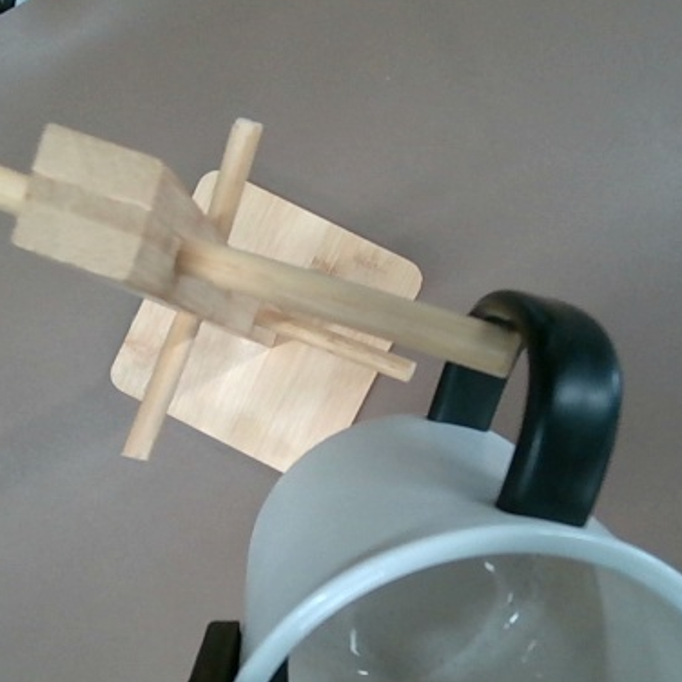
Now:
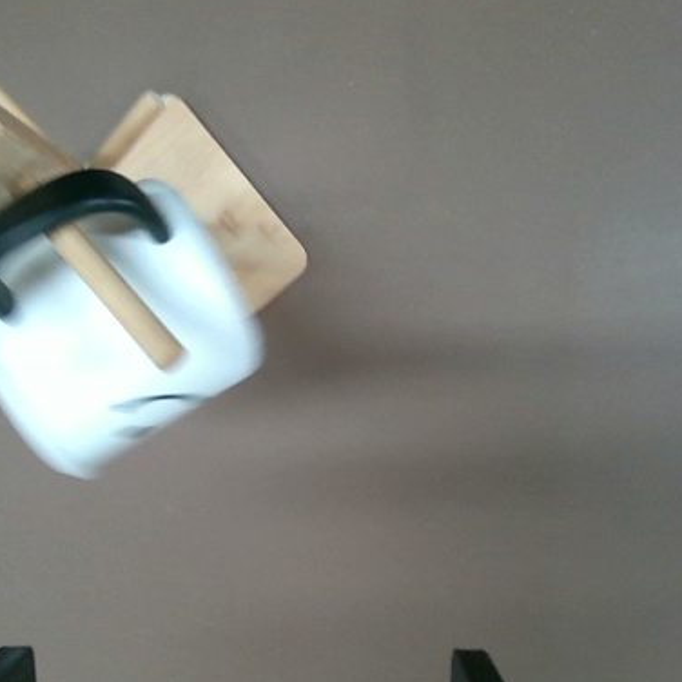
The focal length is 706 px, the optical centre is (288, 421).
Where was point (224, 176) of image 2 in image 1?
[299, 226]
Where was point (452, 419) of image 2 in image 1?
[652, 369]
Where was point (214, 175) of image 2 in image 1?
[288, 229]
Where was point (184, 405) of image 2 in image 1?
moved
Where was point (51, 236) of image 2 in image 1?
moved
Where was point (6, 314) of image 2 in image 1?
moved
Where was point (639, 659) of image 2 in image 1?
out of view
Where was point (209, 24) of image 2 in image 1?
[219, 88]
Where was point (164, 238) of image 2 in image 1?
moved
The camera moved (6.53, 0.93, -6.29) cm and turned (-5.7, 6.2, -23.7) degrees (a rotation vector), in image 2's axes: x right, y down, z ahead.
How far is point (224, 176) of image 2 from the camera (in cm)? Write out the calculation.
Same point in image 1: (299, 226)
Lens distortion: small
With the camera's turn undone = (299, 226) rotated by (5.7, -6.2, 23.7) degrees = (318, 156)
Disparity in x = 318 - 224 = 94 px
Pixels from centre = 318 - 288 = 30 px
Depth = (focal length * move right - pixels from centre * move ahead) / disparity = (706 * 6.53 - 30 * (-6.29)) / 94 = (4610.18 - (-188.7)) / 94 = 4798.88 / 94 = 51.1 cm
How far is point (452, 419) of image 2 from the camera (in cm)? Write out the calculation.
Same point in image 1: (652, 369)
Lens distortion: small
With the camera's turn undone = (652, 369) rotated by (5.7, -6.2, 23.7) degrees = (567, 433)
Disparity in x = 567 - 452 = 115 px
Pixels from centre = 567 - 288 = 279 px
Depth = (focal length * move right - pixels from centre * move ahead) / disparity = (706 * 6.53 - 279 * (-6.29)) / 115 = (4610.18 - (-1754.91)) / 115 = 6365.09 / 115 = 55.3 cm
